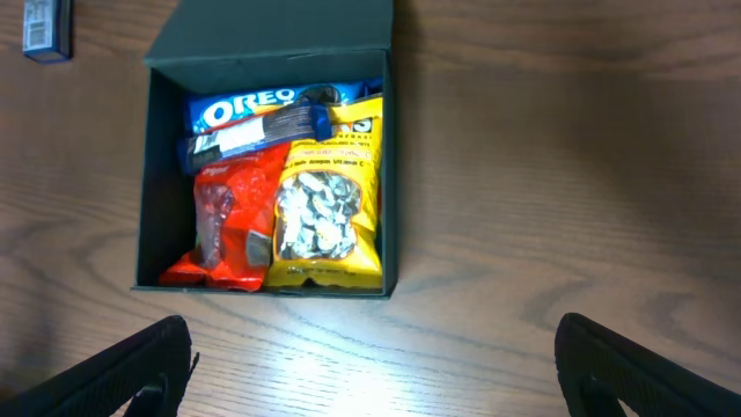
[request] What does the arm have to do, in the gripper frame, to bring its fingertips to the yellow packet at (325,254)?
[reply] left by 3.4 centimetres; down by 8.8 centimetres; forward by 18.5 centimetres
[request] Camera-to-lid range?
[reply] 30.4 centimetres
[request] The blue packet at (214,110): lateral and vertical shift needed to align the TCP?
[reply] left by 13.6 centimetres; up by 1.1 centimetres
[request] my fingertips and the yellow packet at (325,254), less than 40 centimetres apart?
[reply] yes
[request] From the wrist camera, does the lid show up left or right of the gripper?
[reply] left
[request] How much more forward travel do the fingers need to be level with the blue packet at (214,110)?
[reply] 26.3 centimetres
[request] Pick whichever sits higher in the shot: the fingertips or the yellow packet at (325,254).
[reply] the yellow packet at (325,254)
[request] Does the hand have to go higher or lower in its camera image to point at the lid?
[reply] up
